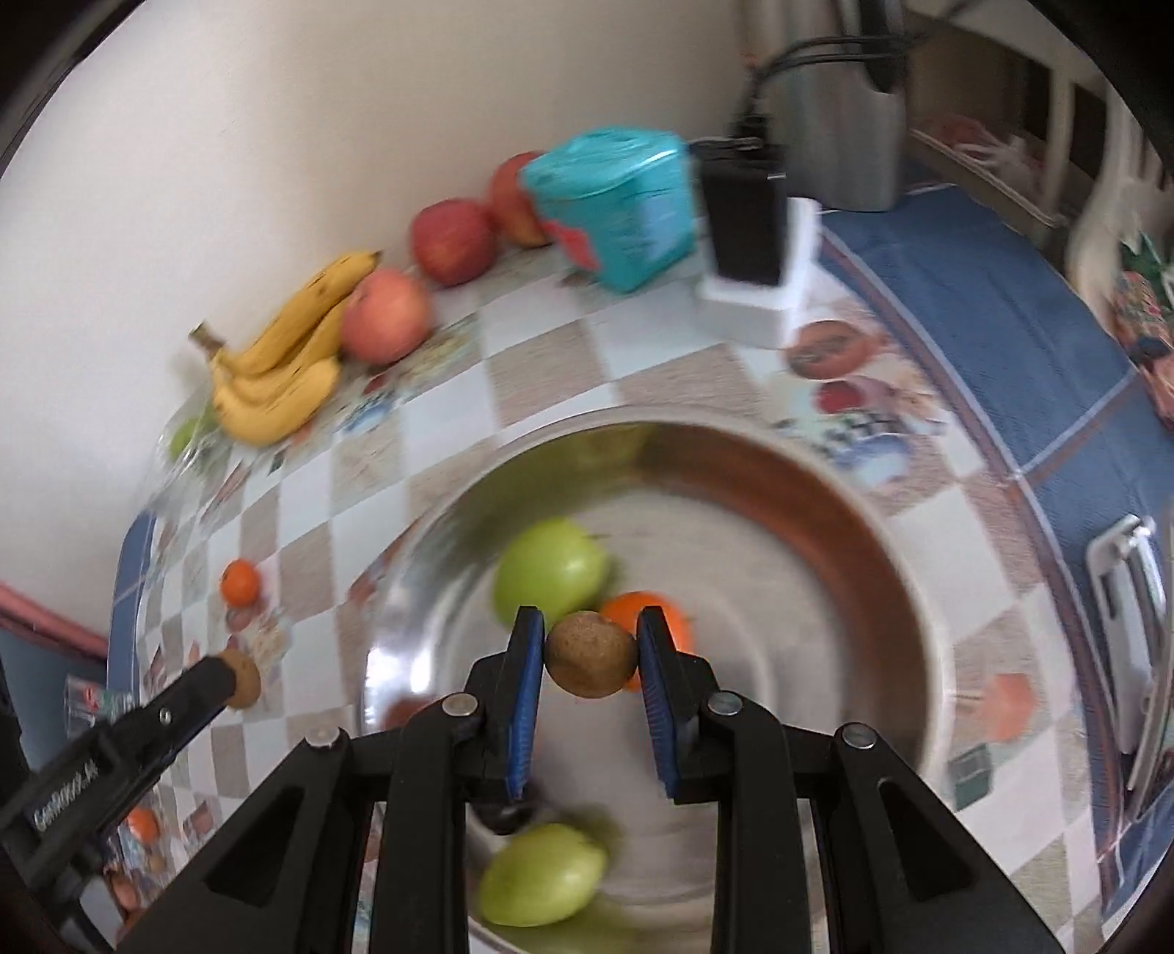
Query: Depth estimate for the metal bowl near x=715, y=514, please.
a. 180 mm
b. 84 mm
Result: a. 180 mm
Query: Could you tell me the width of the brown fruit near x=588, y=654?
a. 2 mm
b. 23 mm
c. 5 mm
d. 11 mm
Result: b. 23 mm
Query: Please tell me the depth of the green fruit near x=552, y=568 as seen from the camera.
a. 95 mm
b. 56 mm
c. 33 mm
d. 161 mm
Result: d. 161 mm
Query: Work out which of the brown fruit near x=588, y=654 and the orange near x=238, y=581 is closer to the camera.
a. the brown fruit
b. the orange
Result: a. the brown fruit
